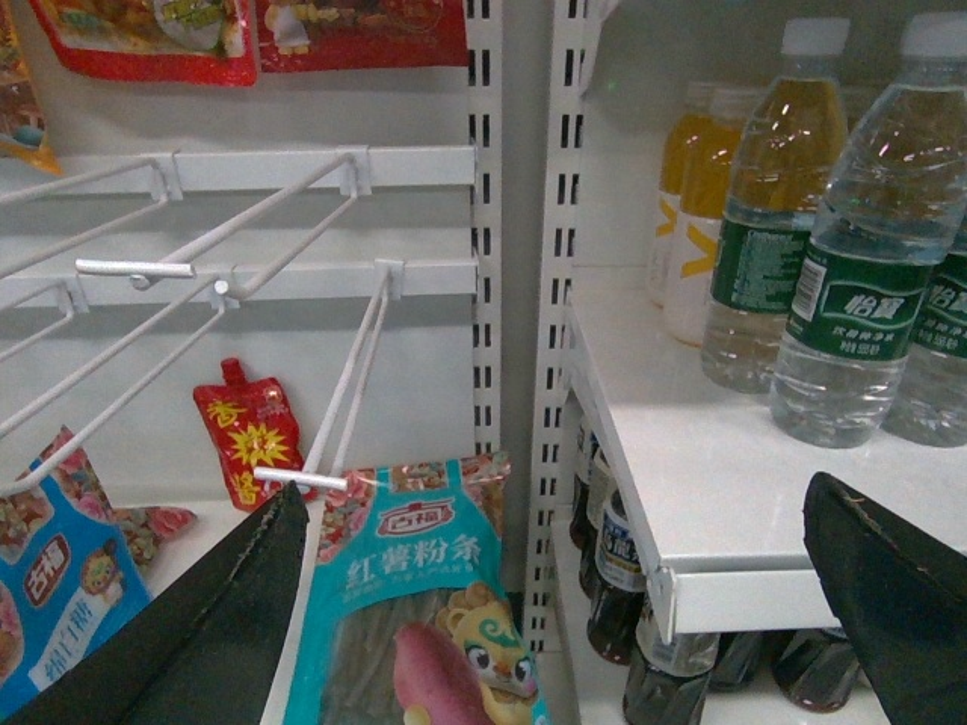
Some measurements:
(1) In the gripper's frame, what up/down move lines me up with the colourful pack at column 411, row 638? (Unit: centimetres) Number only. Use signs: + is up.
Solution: -33.9
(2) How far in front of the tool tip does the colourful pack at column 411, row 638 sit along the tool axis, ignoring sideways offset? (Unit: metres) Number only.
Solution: 0.224
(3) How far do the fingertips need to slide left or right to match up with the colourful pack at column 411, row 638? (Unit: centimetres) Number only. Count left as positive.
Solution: 7.6
